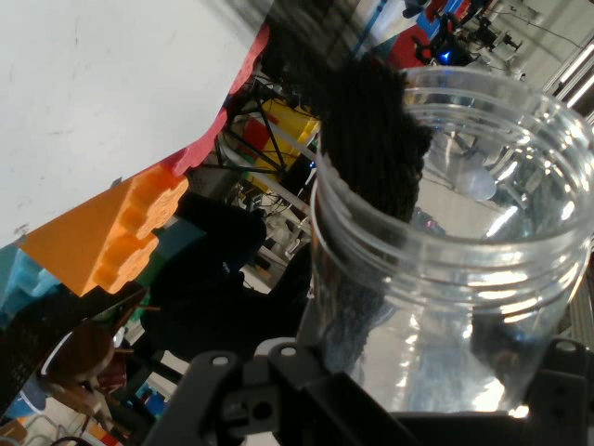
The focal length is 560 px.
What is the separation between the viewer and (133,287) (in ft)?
4.329

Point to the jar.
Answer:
(455, 297)

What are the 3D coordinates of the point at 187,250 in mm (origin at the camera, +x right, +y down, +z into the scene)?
(-338, 85, 1722)

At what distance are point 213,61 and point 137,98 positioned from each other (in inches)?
4.92

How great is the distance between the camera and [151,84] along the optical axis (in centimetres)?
48.6

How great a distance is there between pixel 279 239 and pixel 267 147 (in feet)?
3.244

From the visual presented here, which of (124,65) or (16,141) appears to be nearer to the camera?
(16,141)

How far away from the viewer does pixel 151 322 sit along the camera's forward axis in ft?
5.248

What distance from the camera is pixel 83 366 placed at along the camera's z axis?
111.6 cm

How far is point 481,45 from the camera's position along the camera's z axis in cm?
317.4

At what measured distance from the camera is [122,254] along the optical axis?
0.922 meters

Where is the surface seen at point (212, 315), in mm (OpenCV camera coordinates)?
(-243, 264, 1600)

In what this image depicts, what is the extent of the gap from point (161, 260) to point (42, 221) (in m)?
1.214

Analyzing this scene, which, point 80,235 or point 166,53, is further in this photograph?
point 80,235

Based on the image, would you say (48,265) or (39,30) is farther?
(48,265)

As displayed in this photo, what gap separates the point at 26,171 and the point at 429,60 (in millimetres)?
1346

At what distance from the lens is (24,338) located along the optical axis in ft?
3.383

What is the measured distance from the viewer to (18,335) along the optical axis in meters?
1.034
